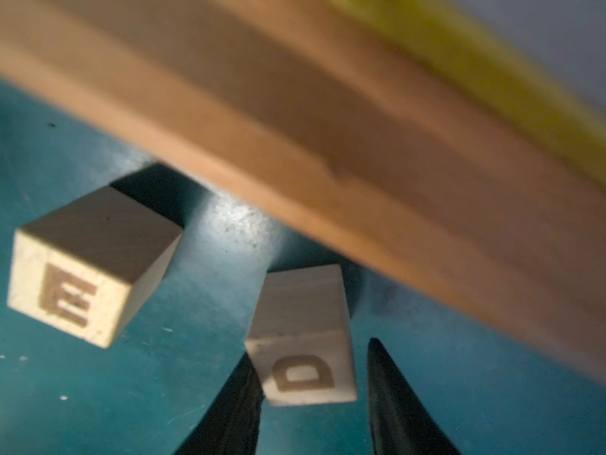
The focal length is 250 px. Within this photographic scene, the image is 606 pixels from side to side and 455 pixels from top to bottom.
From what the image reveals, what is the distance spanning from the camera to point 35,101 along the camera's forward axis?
82 mm

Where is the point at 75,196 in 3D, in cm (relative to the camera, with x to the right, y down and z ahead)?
(-8.4, -1.1, 9.5)

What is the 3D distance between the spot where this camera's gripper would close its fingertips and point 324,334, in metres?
0.033

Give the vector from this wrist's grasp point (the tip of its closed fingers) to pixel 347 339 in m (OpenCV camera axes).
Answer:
(0.011, -0.018, -0.023)

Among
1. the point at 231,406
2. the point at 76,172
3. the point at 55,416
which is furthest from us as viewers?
the point at 55,416

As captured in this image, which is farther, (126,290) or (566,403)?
(566,403)

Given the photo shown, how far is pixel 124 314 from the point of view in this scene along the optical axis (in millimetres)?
78

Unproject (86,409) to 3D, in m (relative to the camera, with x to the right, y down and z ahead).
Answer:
(-0.127, 0.099, 0.154)

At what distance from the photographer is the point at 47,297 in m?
0.073

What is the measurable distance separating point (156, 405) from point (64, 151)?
0.130 meters

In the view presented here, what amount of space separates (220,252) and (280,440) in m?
0.119

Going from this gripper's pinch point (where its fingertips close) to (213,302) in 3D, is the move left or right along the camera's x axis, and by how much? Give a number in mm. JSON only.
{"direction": "left", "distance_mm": 40}

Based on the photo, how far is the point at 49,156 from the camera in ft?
0.293

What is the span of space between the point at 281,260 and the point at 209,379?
0.261 feet

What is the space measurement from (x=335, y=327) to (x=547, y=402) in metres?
0.126

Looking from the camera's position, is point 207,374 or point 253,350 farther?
point 207,374

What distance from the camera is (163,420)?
0.152m

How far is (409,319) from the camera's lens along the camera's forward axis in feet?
0.347

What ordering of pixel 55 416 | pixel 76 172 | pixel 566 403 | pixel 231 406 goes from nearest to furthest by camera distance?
pixel 231 406 → pixel 76 172 → pixel 566 403 → pixel 55 416

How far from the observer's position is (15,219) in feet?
0.333

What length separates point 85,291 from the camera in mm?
71

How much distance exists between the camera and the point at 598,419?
0.121 meters

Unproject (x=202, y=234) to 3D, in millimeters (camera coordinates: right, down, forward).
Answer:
(-38, 2, 97)

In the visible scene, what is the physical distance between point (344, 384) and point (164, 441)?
0.151 meters

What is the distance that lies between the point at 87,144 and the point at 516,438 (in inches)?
8.96

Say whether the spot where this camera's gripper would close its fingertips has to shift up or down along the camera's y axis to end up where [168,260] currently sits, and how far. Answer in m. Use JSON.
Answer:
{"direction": "up", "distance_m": 0.037}

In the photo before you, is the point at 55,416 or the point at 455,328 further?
the point at 55,416
